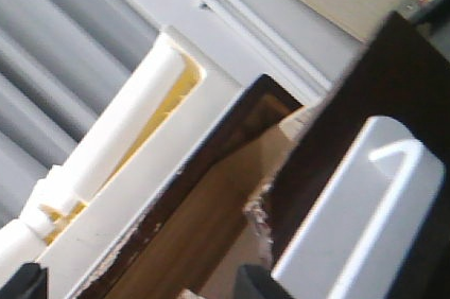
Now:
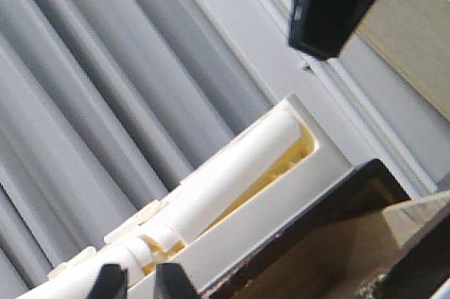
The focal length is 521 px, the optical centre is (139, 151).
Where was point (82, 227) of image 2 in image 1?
[10, 212]
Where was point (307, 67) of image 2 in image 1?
[203, 5]
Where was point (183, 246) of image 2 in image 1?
[83, 206]
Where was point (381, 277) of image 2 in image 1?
[266, 187]
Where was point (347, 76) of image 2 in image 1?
[243, 5]
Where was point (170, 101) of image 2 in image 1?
[74, 64]
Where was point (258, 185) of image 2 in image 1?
[152, 125]
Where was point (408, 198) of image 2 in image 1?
[300, 106]
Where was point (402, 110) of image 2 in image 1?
[301, 29]
